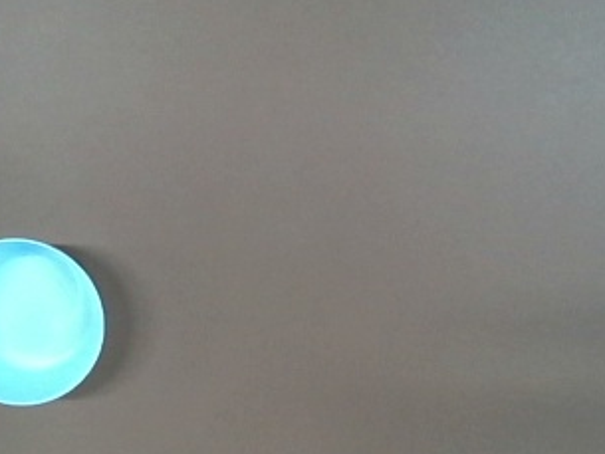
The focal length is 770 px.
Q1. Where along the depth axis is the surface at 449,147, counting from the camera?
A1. 22.5 in

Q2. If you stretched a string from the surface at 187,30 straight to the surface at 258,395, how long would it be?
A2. 10.8 in

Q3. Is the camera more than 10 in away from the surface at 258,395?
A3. Yes

